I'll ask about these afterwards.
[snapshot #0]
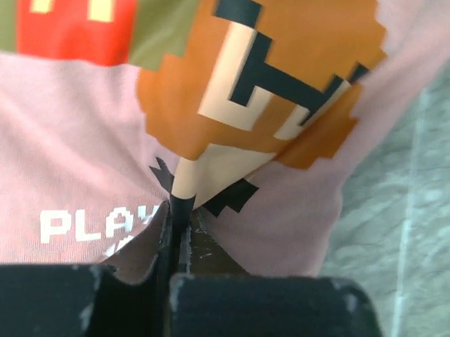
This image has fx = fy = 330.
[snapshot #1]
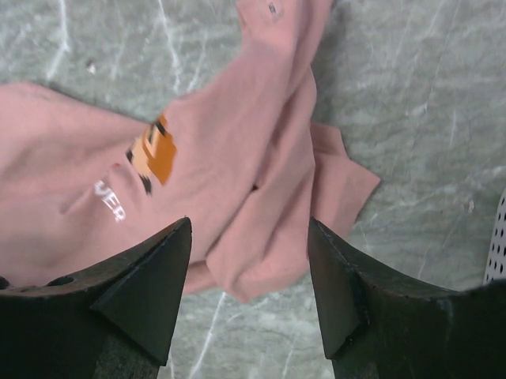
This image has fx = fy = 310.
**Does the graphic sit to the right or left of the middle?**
left

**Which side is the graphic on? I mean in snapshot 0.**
left

